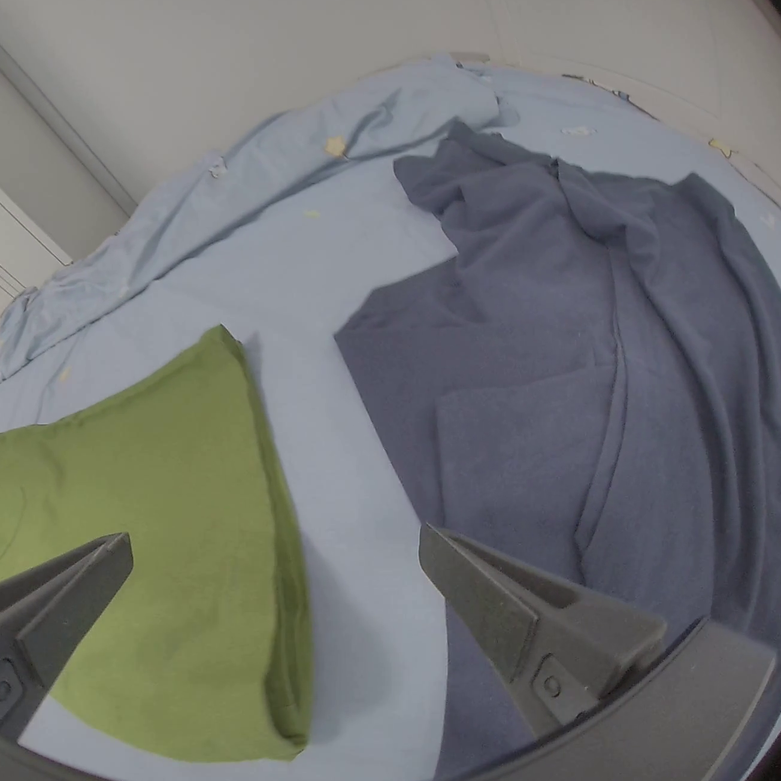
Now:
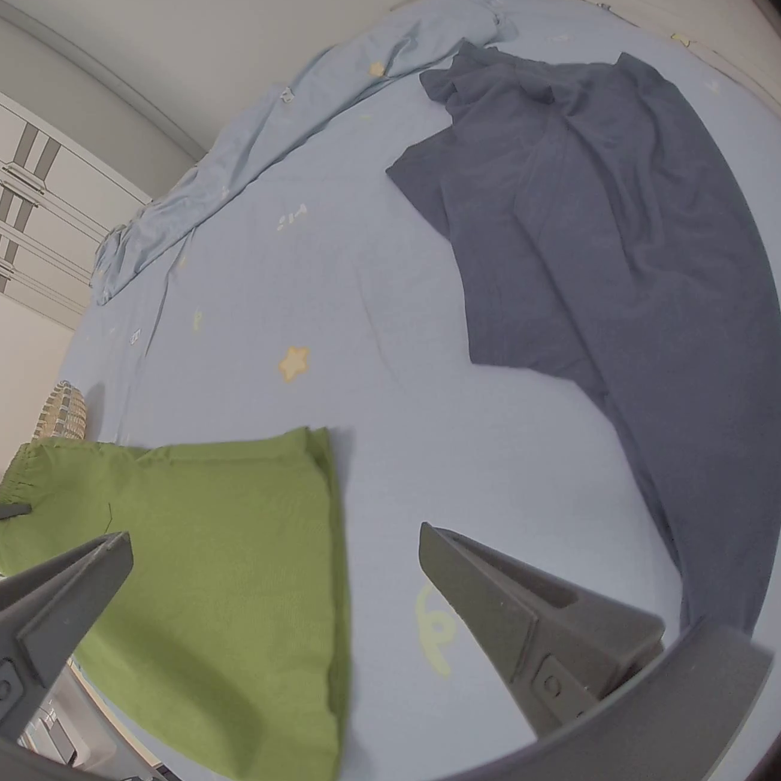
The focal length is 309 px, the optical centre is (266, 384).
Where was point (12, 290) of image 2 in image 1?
out of view
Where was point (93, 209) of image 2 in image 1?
[10, 262]
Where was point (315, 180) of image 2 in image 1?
[228, 308]
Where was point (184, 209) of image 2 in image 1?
[81, 297]
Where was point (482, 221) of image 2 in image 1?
[513, 548]
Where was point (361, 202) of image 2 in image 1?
[287, 387]
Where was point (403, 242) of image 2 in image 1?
[352, 524]
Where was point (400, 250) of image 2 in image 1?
[344, 543]
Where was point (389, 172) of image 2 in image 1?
[340, 341]
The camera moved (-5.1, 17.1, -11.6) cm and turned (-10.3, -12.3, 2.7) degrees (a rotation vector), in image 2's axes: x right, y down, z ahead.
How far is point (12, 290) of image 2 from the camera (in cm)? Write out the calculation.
Match in image 1: out of view, so can't triangulate
Depth by eye ≈ 181.6 cm
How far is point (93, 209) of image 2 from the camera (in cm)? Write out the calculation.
Match in image 1: (10, 262)
Lens distortion: too large to triangulate
Depth by eye ≈ 124.5 cm
